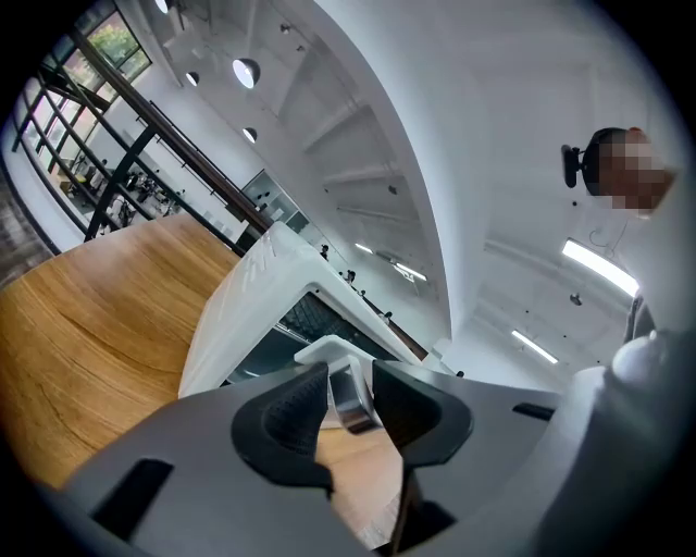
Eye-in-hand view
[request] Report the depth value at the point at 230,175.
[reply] Roughly 413.2 cm.
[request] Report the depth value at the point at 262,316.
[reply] Roughly 12.9 cm.
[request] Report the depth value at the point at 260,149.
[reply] Roughly 390.0 cm.
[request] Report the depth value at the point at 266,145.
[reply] Roughly 388.9 cm.
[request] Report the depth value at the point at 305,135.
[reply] Roughly 357.5 cm.
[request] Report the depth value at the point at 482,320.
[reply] Roughly 399.5 cm.
